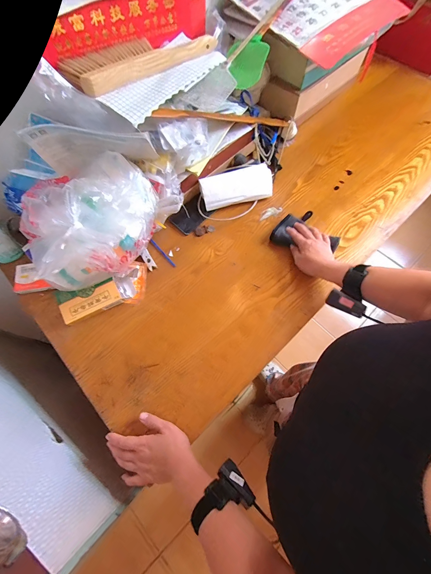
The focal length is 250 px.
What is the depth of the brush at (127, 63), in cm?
53.8
